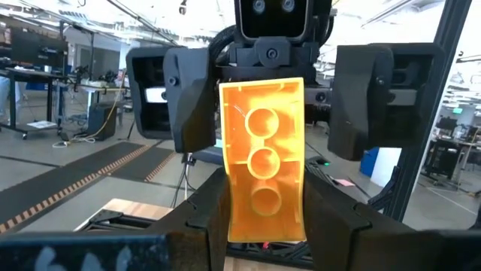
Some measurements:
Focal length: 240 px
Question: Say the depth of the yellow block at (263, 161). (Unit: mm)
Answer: I'd say 95 millimetres.

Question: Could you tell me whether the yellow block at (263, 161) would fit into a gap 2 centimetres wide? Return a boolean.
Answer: false

